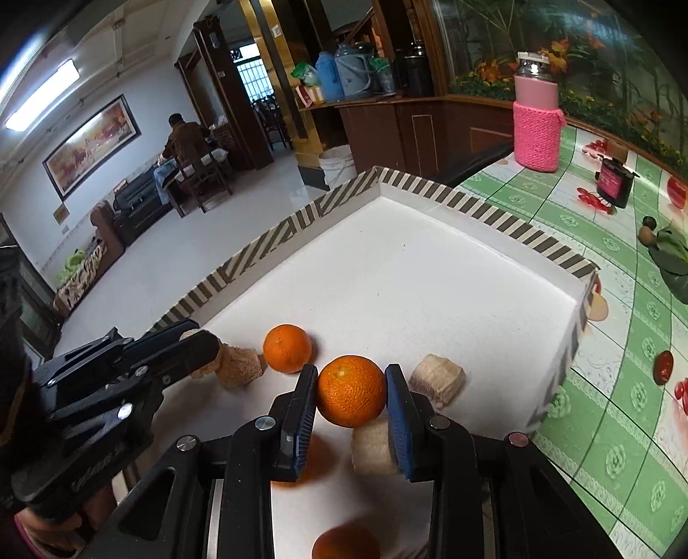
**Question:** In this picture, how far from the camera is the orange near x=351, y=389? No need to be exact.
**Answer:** The camera is 10 centimeters from the orange near x=351, y=389.

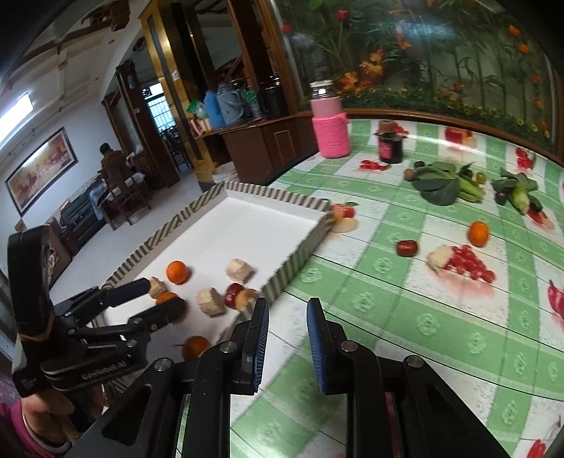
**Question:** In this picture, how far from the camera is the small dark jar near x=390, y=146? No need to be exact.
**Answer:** The camera is 37 centimeters from the small dark jar near x=390, y=146.

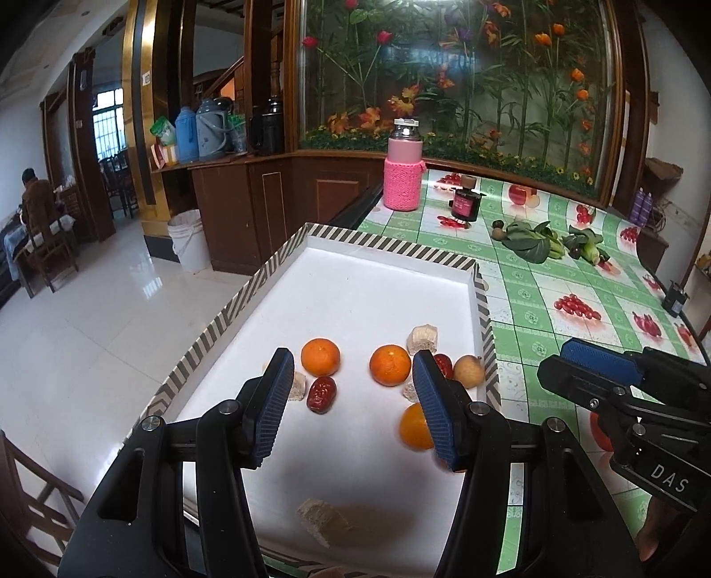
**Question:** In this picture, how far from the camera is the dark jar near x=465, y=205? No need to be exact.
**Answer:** The camera is 50 centimeters from the dark jar near x=465, y=205.

